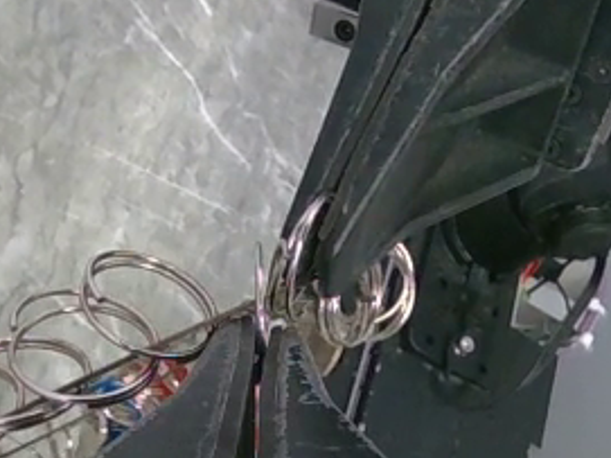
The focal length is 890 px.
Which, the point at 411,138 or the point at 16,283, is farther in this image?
the point at 16,283

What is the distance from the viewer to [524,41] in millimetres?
175

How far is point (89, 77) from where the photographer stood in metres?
0.491

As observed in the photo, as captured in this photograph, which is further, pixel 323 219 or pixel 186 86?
pixel 186 86

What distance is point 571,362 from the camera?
1.908ft

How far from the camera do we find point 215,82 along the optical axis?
0.532m

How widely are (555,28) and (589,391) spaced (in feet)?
1.473

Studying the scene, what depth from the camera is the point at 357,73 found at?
15.7 cm

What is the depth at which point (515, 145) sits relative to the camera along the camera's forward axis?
0.191 metres

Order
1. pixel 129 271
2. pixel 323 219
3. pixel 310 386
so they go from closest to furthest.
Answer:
1. pixel 310 386
2. pixel 323 219
3. pixel 129 271

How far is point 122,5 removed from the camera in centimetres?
52.0

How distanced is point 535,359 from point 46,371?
30.0cm

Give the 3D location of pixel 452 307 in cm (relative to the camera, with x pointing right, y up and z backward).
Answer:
(8.9, -4.8, -53.6)

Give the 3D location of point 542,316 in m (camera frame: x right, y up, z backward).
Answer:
(0.154, -0.057, -0.575)

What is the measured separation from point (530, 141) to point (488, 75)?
2.9cm

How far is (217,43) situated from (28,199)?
16.3 cm

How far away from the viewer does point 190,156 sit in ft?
1.652
